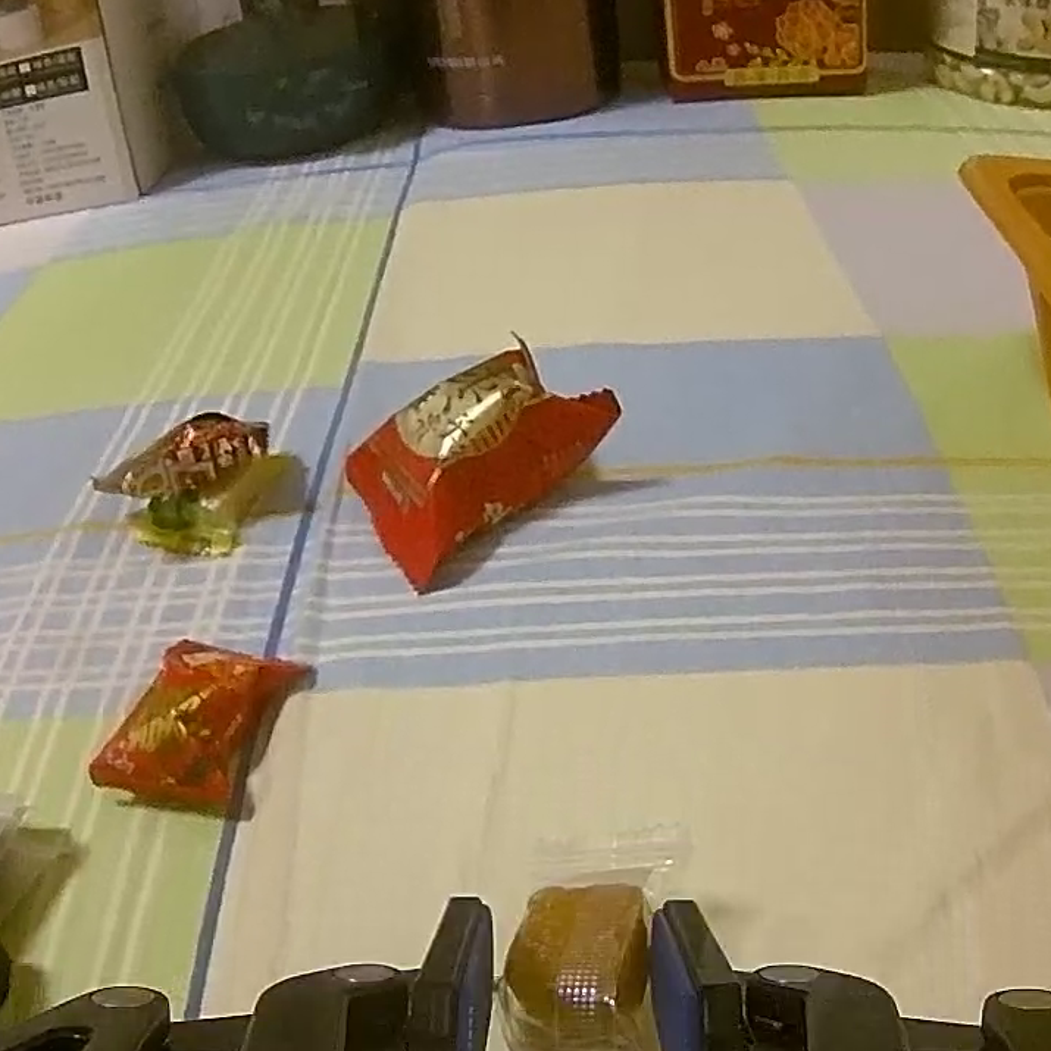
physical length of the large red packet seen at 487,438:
55 millimetres
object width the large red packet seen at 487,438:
38 millimetres
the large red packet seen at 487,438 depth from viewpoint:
263 millimetres
